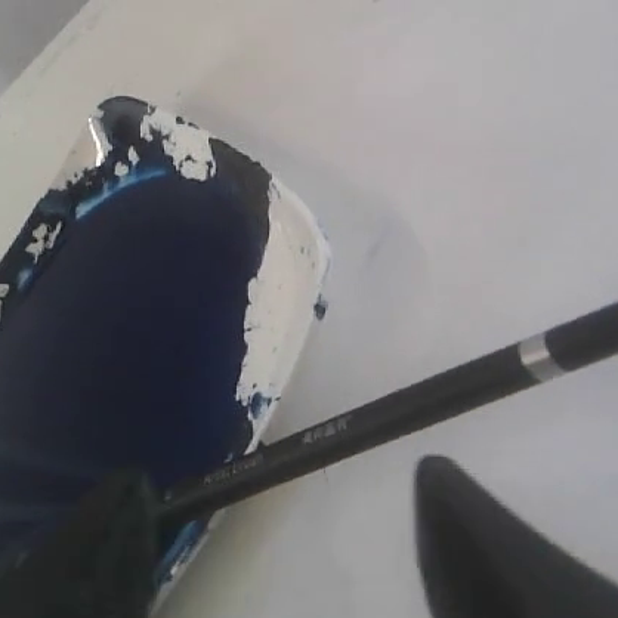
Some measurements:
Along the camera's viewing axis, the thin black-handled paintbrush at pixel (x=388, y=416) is 17.2 centimetres out.
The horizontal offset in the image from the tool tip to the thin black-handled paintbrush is 2.7 centimetres right.
